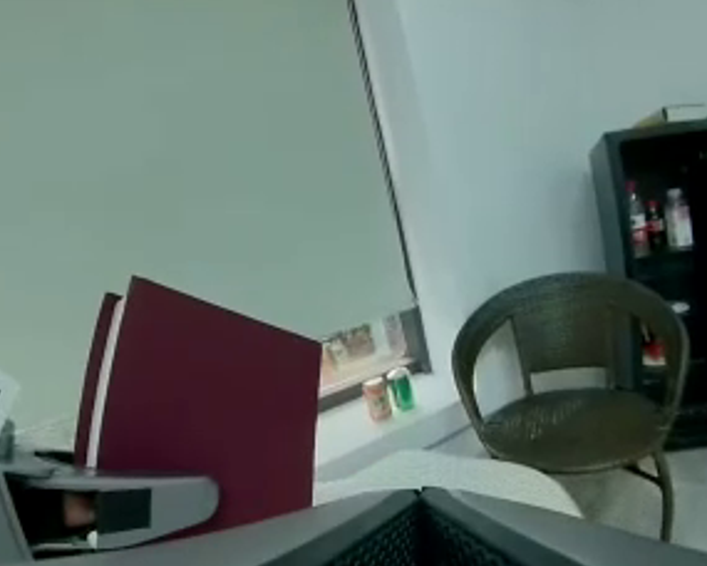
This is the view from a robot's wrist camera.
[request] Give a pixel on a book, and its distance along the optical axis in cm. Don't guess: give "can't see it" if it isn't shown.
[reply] (204, 405), 20.7 cm
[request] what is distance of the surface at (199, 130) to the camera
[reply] 98.1 cm
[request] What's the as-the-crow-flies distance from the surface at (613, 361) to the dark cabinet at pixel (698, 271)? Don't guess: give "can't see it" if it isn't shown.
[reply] 44.7 cm
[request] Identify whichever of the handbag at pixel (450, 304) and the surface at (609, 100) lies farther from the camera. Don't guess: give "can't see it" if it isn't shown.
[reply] can't see it
